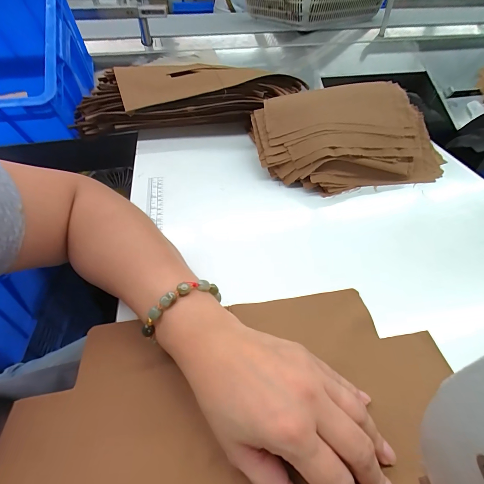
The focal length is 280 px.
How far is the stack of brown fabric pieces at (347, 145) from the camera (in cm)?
44.0
